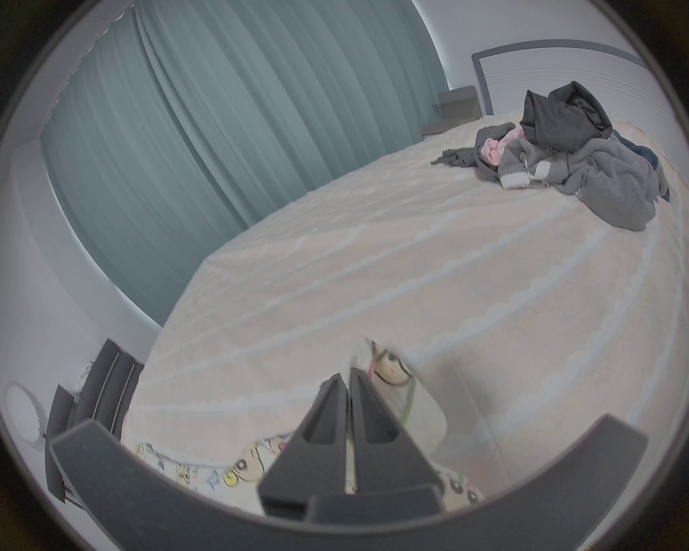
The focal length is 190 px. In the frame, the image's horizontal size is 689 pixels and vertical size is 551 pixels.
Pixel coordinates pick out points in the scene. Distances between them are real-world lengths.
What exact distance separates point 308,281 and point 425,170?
0.439 m

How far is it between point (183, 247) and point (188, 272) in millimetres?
246

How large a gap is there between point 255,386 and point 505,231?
1.202 ft

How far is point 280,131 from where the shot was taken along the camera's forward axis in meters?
0.879

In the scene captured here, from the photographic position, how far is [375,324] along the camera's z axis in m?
0.189

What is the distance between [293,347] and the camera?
0.211 metres

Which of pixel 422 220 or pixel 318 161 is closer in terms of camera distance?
pixel 422 220

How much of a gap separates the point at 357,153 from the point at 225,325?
1194 millimetres

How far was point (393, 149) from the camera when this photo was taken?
43.49 inches

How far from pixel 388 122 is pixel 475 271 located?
128.4 centimetres

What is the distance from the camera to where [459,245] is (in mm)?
213

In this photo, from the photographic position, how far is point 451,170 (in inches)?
15.09

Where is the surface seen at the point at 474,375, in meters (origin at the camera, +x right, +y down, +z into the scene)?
(0.099, 0.076, 0.113)

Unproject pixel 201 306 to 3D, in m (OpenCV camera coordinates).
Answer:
(-0.405, 0.086, 0.446)

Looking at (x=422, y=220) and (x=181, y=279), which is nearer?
(x=422, y=220)

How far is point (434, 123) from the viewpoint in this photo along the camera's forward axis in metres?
1.097

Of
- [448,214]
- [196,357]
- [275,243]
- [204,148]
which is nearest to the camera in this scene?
[448,214]

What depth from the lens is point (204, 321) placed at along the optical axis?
37.2 cm

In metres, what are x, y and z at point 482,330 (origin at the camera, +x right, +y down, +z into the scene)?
(0.119, 0.046, 0.134)

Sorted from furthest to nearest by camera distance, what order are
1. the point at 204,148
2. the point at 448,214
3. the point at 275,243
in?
1. the point at 204,148
2. the point at 275,243
3. the point at 448,214

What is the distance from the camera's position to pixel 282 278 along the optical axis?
342 millimetres

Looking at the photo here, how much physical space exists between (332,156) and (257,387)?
3.993 feet

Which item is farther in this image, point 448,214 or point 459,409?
point 448,214
